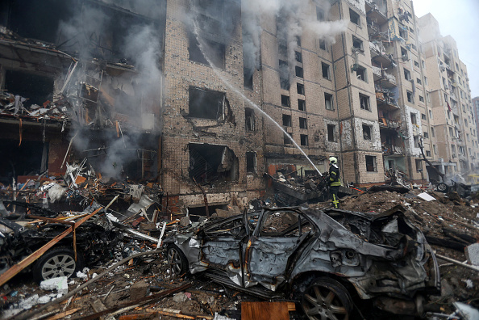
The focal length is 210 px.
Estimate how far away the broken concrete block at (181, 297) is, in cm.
375.7
